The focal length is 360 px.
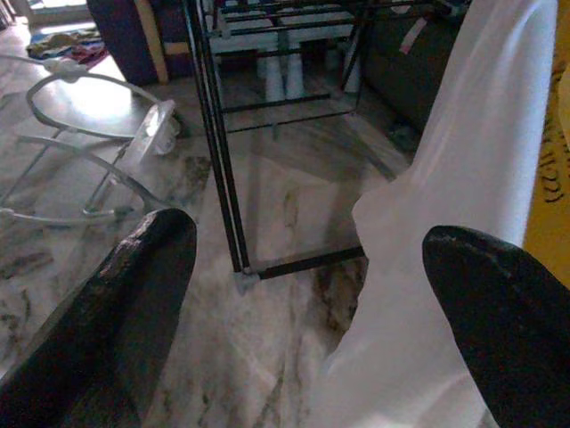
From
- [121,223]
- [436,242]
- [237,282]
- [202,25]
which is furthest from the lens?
[121,223]

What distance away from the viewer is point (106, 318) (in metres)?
0.058

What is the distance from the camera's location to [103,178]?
44.86 inches

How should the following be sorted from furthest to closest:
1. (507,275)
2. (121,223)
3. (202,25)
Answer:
(121,223), (202,25), (507,275)

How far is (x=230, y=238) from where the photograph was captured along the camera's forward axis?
0.800 metres

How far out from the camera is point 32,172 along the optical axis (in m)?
1.181

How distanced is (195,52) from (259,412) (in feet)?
2.264

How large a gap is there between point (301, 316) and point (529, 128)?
71.8cm

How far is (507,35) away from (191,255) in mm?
211

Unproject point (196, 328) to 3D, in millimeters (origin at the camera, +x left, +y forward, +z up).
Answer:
(212, 822, -258)

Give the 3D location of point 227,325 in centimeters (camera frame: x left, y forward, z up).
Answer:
(14.2, 82.8, -25.2)

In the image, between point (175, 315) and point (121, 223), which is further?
point (121, 223)

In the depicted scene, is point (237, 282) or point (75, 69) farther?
point (75, 69)

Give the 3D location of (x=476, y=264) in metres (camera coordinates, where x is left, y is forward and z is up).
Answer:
(-0.040, 0.079, -0.011)

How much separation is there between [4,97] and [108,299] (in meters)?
1.912

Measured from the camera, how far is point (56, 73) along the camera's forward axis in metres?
1.082

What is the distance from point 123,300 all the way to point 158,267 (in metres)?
0.014

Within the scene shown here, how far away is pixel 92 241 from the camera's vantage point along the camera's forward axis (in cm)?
98.8

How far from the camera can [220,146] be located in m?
0.721

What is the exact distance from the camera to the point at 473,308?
80 mm

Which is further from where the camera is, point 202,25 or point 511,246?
point 202,25

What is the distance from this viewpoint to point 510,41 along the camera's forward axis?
19.9 cm

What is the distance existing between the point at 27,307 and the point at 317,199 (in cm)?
79.2
